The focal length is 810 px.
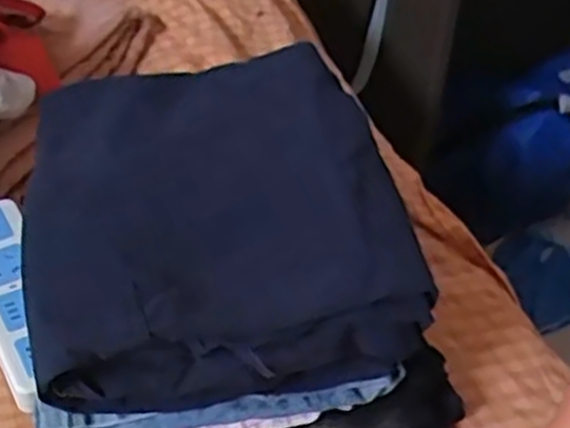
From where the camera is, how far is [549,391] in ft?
1.879

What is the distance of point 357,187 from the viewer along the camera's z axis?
459 millimetres

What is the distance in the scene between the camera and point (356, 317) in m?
0.407

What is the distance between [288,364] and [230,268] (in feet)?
0.186

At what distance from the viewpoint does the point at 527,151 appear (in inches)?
53.38

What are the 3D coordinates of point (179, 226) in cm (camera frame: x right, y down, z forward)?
(-5.7, 0.7, 43.2)

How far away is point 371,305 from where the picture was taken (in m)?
0.407

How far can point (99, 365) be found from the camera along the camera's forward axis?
0.375 metres

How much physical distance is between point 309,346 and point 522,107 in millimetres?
1036

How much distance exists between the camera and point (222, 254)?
421 mm

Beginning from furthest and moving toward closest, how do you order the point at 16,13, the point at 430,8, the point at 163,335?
the point at 430,8 > the point at 16,13 > the point at 163,335

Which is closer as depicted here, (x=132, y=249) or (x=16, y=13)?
(x=132, y=249)

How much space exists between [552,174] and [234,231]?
3.475ft

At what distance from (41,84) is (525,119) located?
0.878 meters

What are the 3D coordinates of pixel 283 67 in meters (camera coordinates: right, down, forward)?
(-0.001, -0.097, 0.547)

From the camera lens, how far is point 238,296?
1.322ft

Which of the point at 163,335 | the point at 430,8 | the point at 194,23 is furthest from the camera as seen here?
the point at 430,8

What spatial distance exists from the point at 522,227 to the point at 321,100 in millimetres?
995

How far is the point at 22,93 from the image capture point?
2.144ft

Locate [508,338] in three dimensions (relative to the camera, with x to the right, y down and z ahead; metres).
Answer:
(0.161, 0.091, 0.603)

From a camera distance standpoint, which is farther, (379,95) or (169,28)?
(379,95)

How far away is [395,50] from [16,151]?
649 mm

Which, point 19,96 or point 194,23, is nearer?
point 19,96
